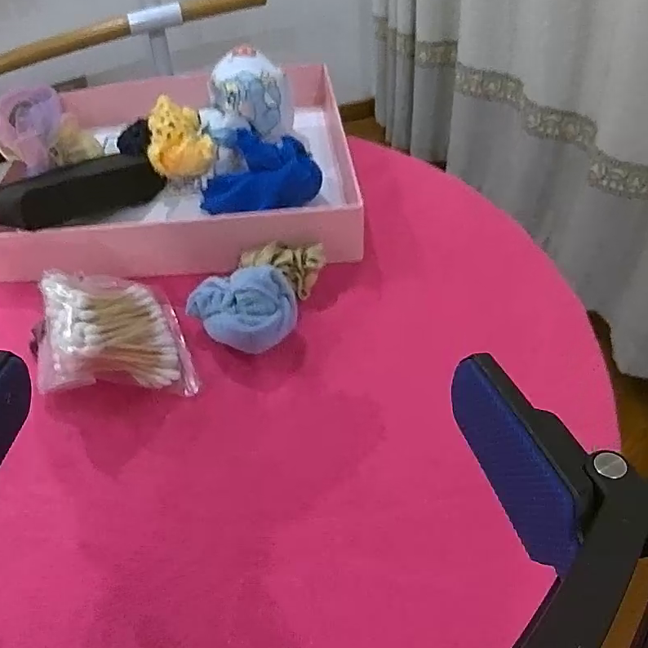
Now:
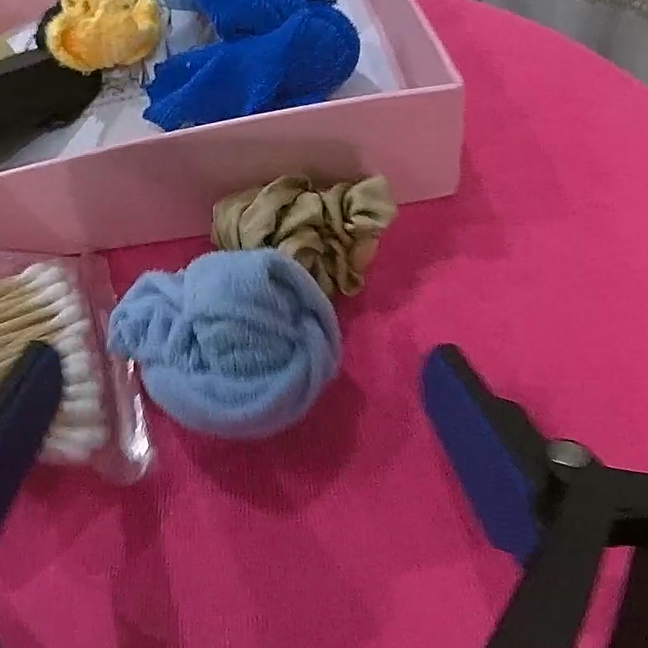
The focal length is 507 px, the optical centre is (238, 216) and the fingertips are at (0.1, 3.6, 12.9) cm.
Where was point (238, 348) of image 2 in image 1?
[255, 303]
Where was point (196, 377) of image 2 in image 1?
[235, 315]
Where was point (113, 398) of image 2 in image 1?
[182, 355]
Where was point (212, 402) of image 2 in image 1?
[241, 325]
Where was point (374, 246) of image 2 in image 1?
[315, 277]
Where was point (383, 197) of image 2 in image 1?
[321, 254]
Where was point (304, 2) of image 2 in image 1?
[294, 154]
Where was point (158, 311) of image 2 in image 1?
[217, 291]
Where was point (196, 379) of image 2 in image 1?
[235, 316]
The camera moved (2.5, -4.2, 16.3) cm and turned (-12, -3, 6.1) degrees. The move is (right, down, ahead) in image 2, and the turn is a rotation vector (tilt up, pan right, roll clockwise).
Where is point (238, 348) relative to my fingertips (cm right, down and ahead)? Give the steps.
Match in image 1: (255, 303)
Lens distortion: small
Without the rotation = (255, 303) rotated by (12, 3, -6.1) degrees = (285, 193)
Shift in y = 193 - 348 = -155 px
Pixels from centre = 193 - 216 = -23 px
Depth = (focal length * move down - pixels from centre * move ahead) / shift = (507 * (-4.2) - (-23) * 16.3) / (-155) = (-2129.4 - (-374.9)) / (-155) = -1754.5 / (-155) = 11.3 cm
Right of the camera = (x - centre x) * depth / focal length = (238 - 238) * 11.3 / 507 = 0.0 cm
Down from the camera = (y - centre y) * depth / focal length = (348 - 216) * 11.3 / 507 = 2.9 cm
From the fingertips = (right, down, depth) - fingertips = (0.0, 2.9, 11.3) - (0.1, 3.6, 12.9) = (-0.1, -0.7, -1.6) cm
Would closing now pinch that exact spot? yes
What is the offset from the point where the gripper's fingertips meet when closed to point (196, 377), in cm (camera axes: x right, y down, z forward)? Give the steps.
Match in image 1: (235, 315)
Lens distortion: small
Without the rotation = (235, 315) rotated by (12, 3, -6.1) degrees = (266, 206)
Shift in y = 206 - 377 = -171 px
Pixels from centre = 206 - 216 = -10 px
Depth = (focal length * move down - pixels from centre * move ahead) / shift = (507 * (-4.2) - (-10) * 16.3) / (-171) = (-2129.4 - (-163)) / (-171) = -1966.4 / (-171) = 11.5 cm
Right of the camera ~ -1.0 cm
Down from the camera ~ 3.8 cm
From the fingertips = (right, down, depth) - fingertips = (-1.0, 3.8, 11.5) - (0.1, 3.6, 12.9) = (-1.1, 0.2, -1.4) cm
Would closing now pinch that exact spot? yes
